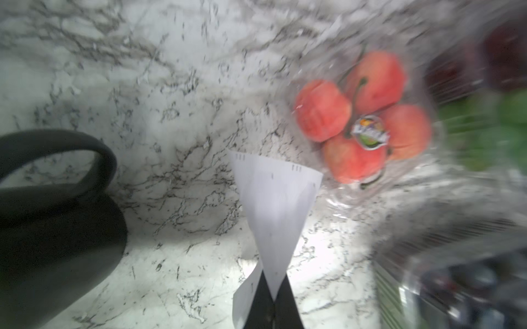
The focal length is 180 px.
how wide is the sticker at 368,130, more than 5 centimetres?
no
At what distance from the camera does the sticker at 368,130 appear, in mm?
121 millimetres
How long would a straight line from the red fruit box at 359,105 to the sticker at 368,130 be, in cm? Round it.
2 centimetres
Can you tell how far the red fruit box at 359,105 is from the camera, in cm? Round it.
13 centimetres
